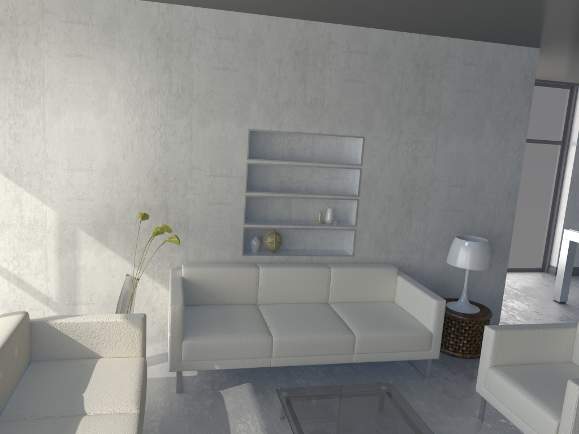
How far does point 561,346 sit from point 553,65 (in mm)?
3207

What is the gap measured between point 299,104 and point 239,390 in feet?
6.92

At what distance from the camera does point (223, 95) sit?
146 inches

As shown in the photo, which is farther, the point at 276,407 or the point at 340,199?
the point at 340,199

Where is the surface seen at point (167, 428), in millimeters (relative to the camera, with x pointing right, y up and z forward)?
(-683, -1187, 2811)

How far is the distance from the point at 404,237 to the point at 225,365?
6.24ft

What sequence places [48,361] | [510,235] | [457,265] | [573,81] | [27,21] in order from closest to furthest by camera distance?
[48,361], [27,21], [457,265], [510,235], [573,81]

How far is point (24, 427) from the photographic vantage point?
6.99 feet

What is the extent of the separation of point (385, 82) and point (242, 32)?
3.87 feet

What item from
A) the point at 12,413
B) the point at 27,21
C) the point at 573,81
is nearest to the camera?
the point at 12,413

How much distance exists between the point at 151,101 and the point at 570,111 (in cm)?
546

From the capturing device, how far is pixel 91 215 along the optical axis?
3.64m

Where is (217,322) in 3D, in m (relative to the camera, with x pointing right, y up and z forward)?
(-0.48, -0.71, 3.38)

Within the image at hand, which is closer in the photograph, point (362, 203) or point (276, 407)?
point (276, 407)

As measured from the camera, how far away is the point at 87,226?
3.65 m

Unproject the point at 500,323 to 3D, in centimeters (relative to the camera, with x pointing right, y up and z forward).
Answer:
(202, -102, 479)

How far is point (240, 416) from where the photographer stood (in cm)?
297

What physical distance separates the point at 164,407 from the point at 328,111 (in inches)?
94.5

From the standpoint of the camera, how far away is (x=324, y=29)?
378 cm

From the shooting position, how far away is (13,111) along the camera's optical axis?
3.40m

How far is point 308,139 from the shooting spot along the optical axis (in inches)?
163

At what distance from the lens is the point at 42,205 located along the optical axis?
140 inches

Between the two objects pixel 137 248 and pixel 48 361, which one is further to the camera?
pixel 137 248
